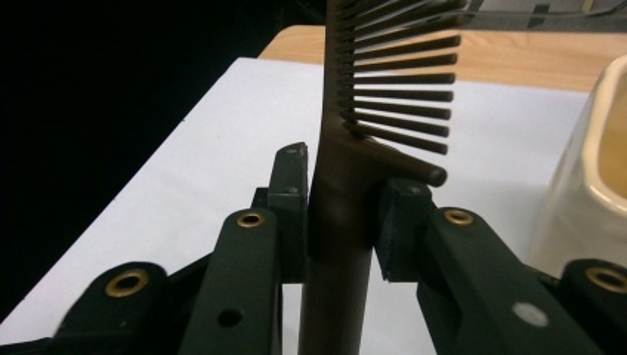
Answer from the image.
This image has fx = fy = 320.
Ranking point (466,45) and point (481,86) by depth, the farther comes out as point (466,45).
Point (269,96) sits 379 millimeters from the camera.
Measured from the camera, point (62,194) is 811 millimeters away.
The range from the camera to point (528,219) is 211 millimeters.
